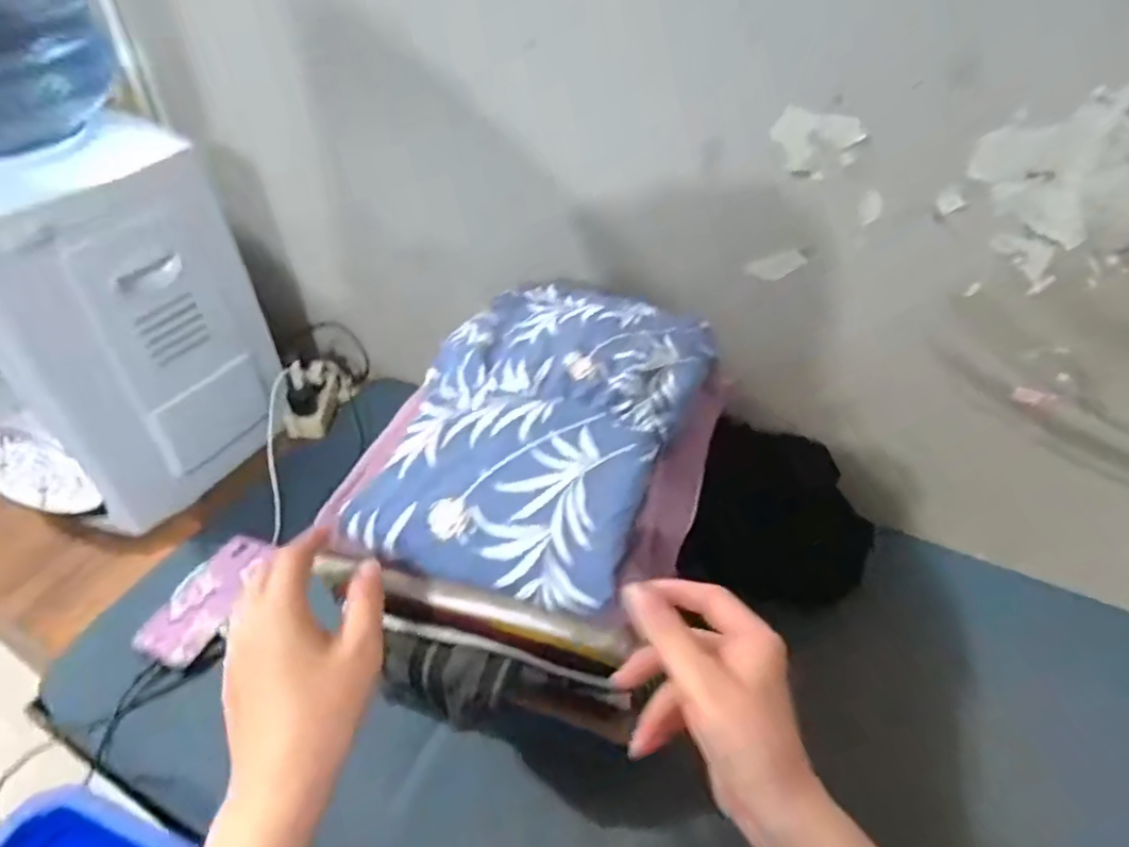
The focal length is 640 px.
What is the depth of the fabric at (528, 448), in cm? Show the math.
Opposite edges: (593, 290), (467, 585)
Real size across the view ≈ 26.8 cm
Size in the image = sqrt((593 - 467)^2 + (585 - 290)^2) = 321 px
Depth = focal length * real size / size in the image = 640 * 26.8 / 321 = 53.4 cm
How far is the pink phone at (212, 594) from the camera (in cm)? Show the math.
Opposite edges: (262, 540), (153, 660)
Real size across the view ≈ 18.9 cm
Size in the image = sqrt((262 - 153)^2 + (660 - 540)^2) = 162 px
Depth = focal length * real size / size in the image = 640 * 18.9 / 162 = 74.7 cm
